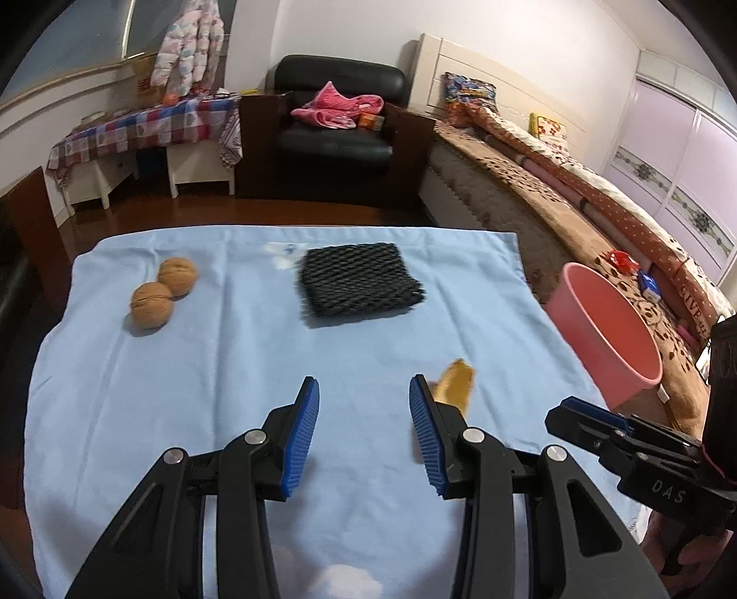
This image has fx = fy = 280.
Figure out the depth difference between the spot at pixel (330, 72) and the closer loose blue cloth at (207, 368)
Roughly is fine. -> Approximately 104 cm
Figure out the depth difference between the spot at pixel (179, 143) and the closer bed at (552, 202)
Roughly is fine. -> Approximately 30 cm
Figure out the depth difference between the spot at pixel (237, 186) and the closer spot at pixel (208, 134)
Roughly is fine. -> Approximately 23 cm
